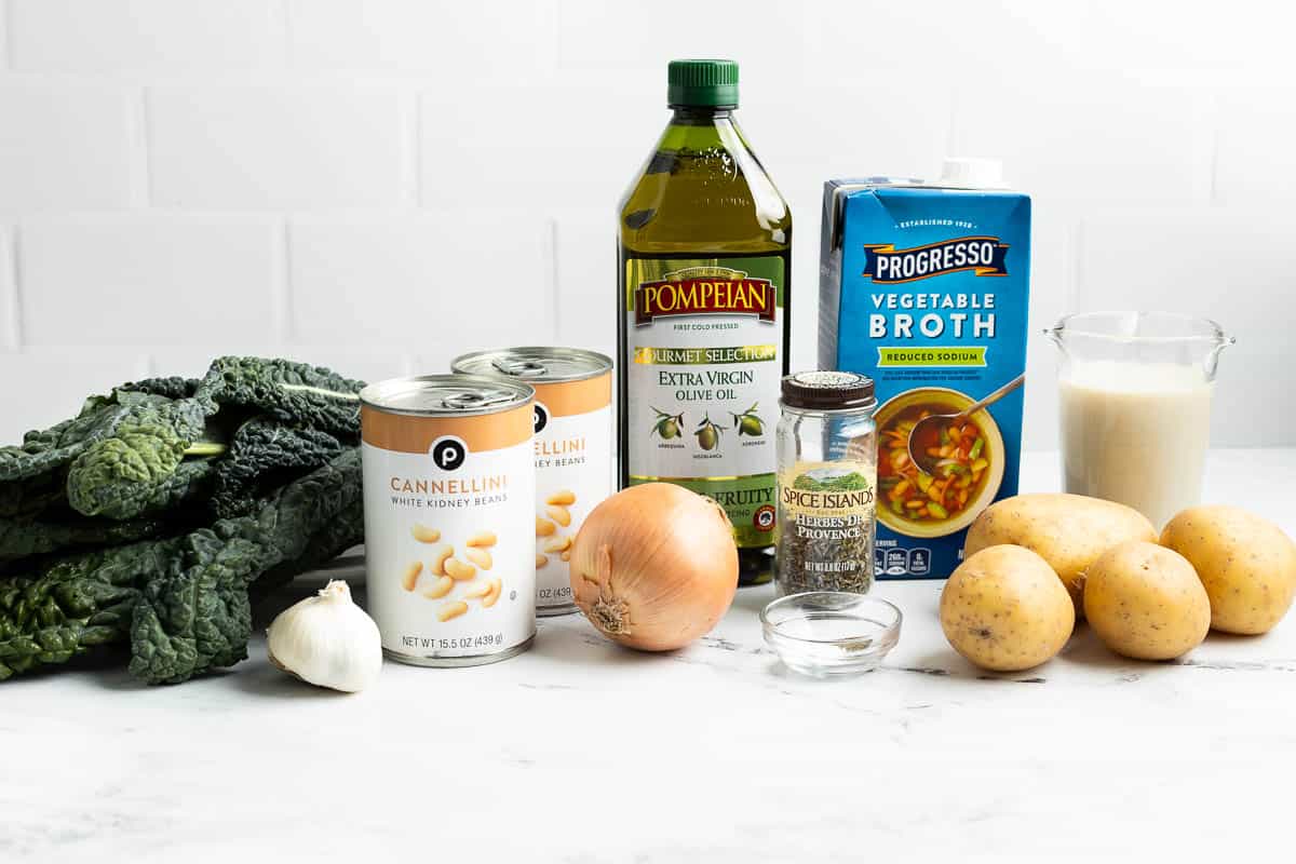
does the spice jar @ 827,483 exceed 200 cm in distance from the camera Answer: No
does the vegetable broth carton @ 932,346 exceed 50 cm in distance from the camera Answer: Yes
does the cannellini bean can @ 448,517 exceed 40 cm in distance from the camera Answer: Yes
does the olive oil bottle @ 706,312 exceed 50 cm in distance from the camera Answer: Yes
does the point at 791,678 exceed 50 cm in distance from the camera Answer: Yes
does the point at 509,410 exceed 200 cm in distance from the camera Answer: No
